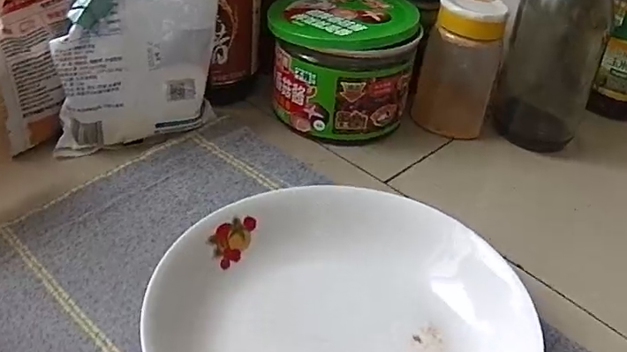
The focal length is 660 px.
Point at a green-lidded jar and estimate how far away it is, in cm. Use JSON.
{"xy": [344, 43], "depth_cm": 39.2}
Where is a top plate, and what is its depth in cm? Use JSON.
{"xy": [344, 346], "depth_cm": 32.1}
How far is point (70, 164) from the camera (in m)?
0.409
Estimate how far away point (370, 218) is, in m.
0.354
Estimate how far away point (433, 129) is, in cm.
46.7
